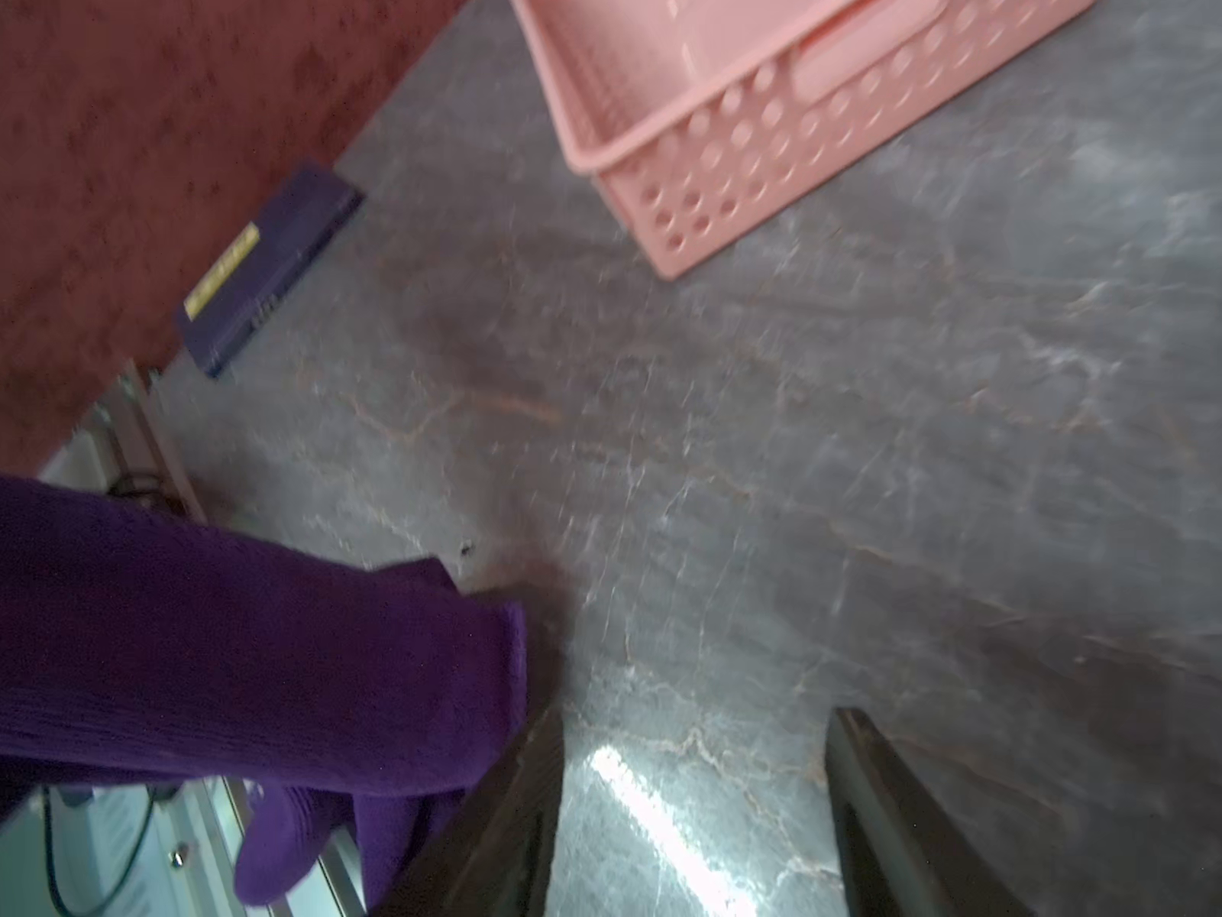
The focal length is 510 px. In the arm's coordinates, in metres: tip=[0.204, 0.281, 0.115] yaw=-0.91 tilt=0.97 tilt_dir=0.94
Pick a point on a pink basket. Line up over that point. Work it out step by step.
Pink basket: pixel (714, 103)
Where the gripper would land: (801, 733)
Offset right in the image ≈ -0.001 m
Offset up in the image ≈ 0.216 m
Image right, in the arm's axes = (cos(yaw), sin(yaw)) = (cos(-0.91), sin(-0.91)) = (0.614, -0.790)
Image up, in the arm's axes = (-sin(yaw), cos(yaw)) = (0.790, 0.614)
Move = offset right · image right + offset up · image up = -0.001 · (0.614, -0.790) + 0.216 · (0.790, 0.614) = (0.170, 0.133) m
Target = tip + move = (0.204, 0.281) + (0.170, 0.133) = (0.374, 0.414) m
Distance to move = √(0.170² + 0.133²) = 0.216 m
Already lined up (within 0.02 m)? 0.216 ≥ 0.02, so no
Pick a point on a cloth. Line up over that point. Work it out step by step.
Cloth: pixel (169, 647)
Where the gripper would land: (801, 733)
Offset right in the image ≈ -0.133 m
Offset up in the image ≈ 0.018 m
Image right, in the arm's axes = (cos(yaw), sin(yaw)) = (cos(-0.91), sin(-0.91)) = (0.614, -0.790)
Image up, in the arm's axes = (-sin(yaw), cos(yaw)) = (0.790, 0.614)
Move = offset right · image right + offset up · image up = -0.133 · (0.614, -0.790) + 0.018 · (0.790, 0.614) = (-0.067, 0.116) m
Target = tip + move = (0.204, 0.281) + (-0.067, 0.116) = (0.137, 0.397) m
Distance to move = √((-0.067)² + 0.116²) = 0.134 m
Already lined up (within 0.02 m)? 0.134 ≥ 0.02, so no
